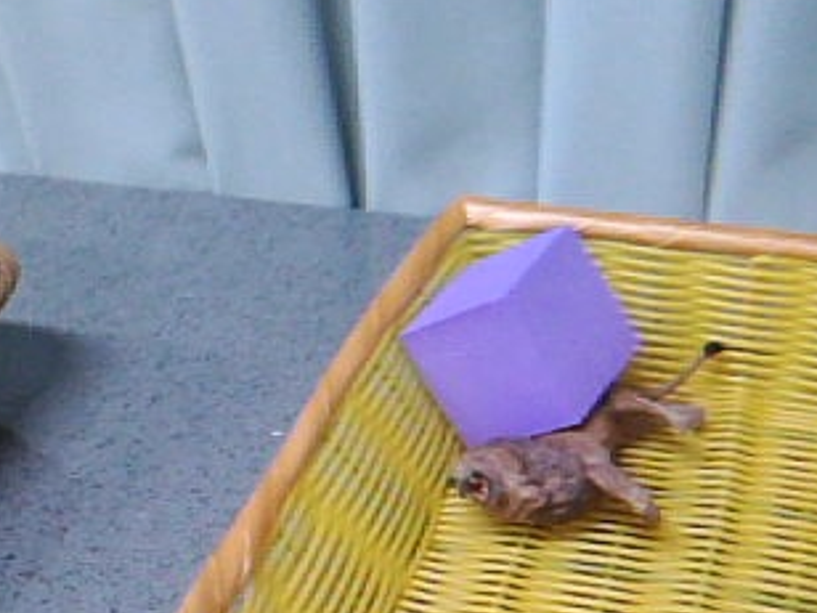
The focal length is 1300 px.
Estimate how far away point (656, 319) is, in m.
0.550
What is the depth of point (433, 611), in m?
0.483
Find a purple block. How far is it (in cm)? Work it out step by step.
Location: (526, 335)
Edges: (436, 396), (611, 291)
Span in pixels = √((611 − 436)² + (396 − 291)²) = 204 px
Real span ≈ 8.0 cm
Depth = focal length × real span / span in pixels = 1300 × 8.0 / 204 = 51.0 cm
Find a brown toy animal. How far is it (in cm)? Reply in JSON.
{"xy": [545, 478], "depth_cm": 48.4}
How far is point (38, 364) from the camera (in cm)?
63.3
